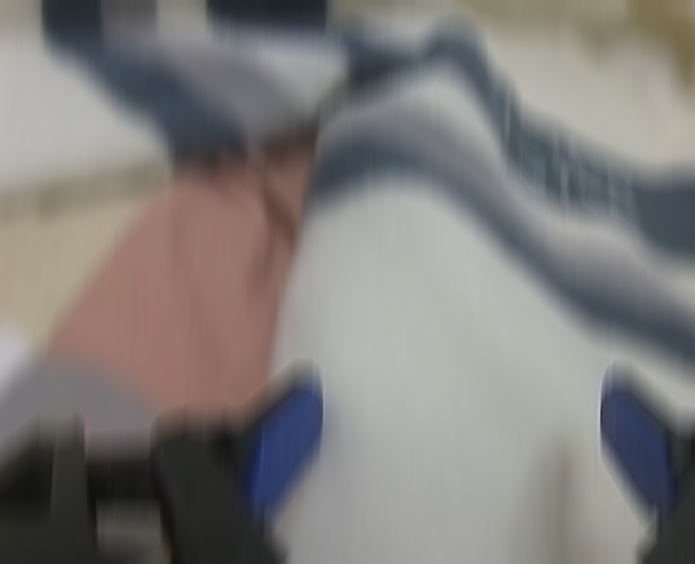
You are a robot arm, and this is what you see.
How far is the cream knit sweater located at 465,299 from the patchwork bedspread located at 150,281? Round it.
5 in
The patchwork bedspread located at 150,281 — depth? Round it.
10 in
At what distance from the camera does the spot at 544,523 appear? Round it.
7 in
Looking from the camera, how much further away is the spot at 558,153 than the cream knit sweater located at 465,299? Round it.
6 in
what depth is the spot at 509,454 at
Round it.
8 in
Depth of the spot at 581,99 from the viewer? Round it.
18 in
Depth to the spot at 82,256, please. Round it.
10 in
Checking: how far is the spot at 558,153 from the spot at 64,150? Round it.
11 in
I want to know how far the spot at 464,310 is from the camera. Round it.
9 in
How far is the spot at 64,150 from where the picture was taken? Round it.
10 in
